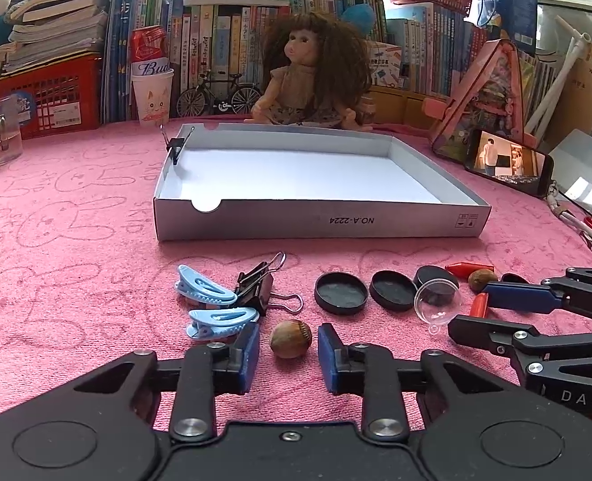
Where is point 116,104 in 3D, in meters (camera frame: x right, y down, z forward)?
(-0.340, -0.262, 0.534)

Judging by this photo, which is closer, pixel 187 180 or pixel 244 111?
pixel 187 180

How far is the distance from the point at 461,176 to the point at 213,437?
514 mm

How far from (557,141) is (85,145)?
101.4cm

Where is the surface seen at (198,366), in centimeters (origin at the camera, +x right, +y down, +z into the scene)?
(-2.7, 3.5, 8.5)

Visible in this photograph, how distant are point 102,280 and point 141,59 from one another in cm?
43.2

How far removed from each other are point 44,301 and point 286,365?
156 millimetres

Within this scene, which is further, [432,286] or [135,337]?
[432,286]

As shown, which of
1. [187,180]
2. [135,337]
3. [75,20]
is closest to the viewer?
[135,337]

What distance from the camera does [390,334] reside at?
7.25 inches

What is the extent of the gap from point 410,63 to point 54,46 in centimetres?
71.7

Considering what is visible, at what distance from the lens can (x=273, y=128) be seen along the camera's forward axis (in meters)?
0.426

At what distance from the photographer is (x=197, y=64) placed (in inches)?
22.19

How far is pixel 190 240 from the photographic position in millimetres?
238

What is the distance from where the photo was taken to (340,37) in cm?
47.0

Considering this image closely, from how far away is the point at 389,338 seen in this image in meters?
0.182

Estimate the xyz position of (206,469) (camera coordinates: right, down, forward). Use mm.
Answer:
(-15, 40, 46)

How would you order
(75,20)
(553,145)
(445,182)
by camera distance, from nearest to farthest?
(445,182) → (75,20) → (553,145)

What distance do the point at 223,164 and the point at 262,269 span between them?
0.211m

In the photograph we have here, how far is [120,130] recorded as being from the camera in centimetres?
50.5

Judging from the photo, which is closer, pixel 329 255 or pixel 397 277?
pixel 397 277

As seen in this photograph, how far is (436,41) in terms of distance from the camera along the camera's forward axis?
0.620 meters

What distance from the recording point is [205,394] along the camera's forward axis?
7.1 cm
